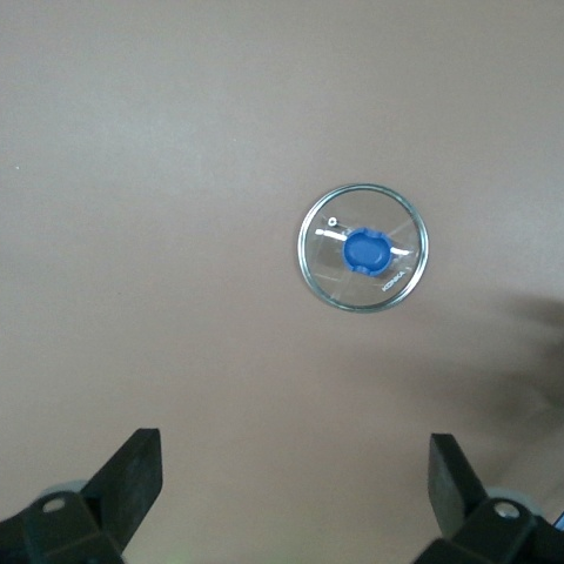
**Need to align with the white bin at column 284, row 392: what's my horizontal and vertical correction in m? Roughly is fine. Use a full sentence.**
I can't tell, because I don't see any white bin.

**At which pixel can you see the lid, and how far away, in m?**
column 362, row 247, 0.56 m

